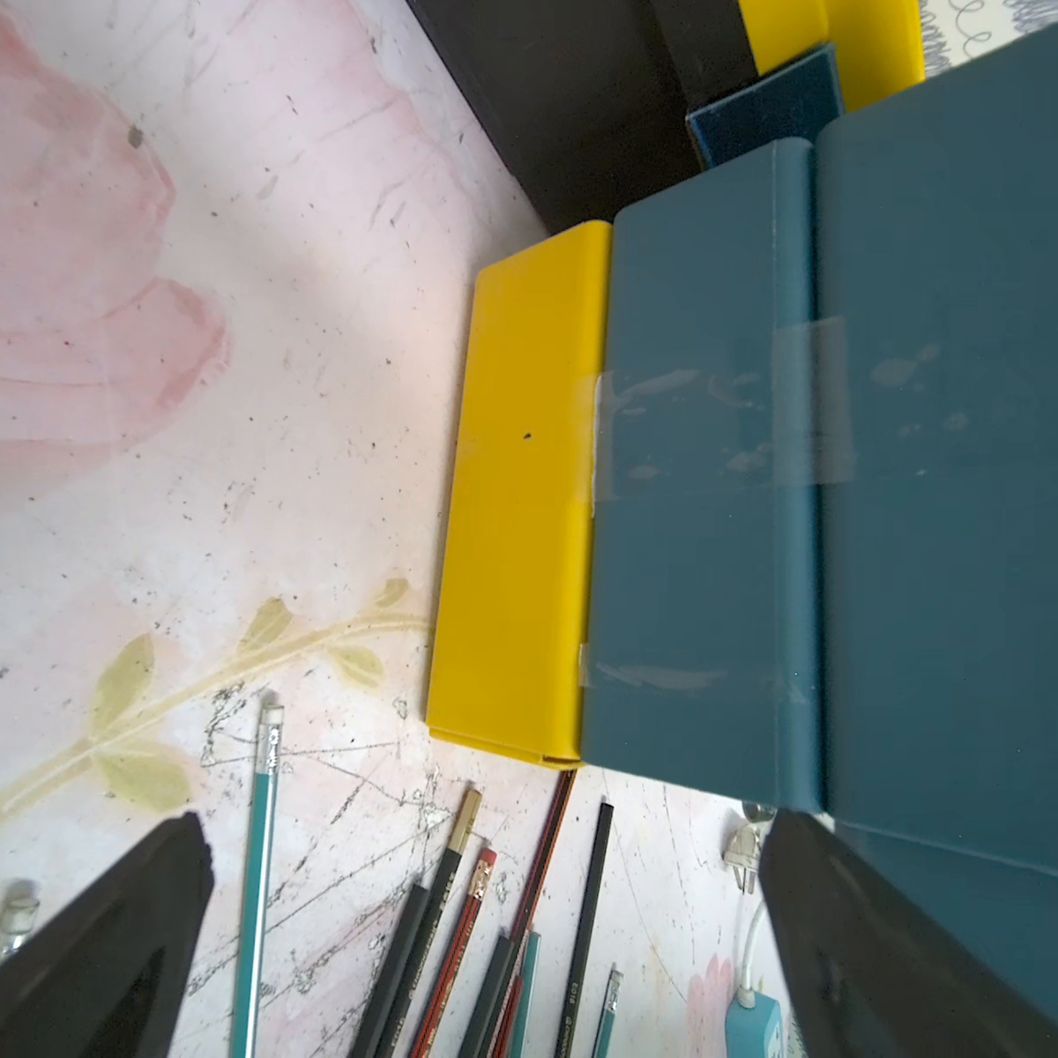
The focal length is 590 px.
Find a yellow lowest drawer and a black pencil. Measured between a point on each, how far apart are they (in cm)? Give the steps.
Yellow lowest drawer: pixel (518, 538), depth ~ 23.3 cm
Black pencil: pixel (607, 809), depth ~ 36.5 cm
Gap in the image plane ~ 17.3 cm
Depth gap = 36.5 - 23.3 = 13.2 cm
Straight-line distance = sqrt(gap in the image plane**2 + depth gap**2) = sqrt(17.3**2 + 13.2**2) = 21.8 cm
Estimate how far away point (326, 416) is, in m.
0.23
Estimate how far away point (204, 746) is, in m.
0.18
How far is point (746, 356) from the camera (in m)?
0.19
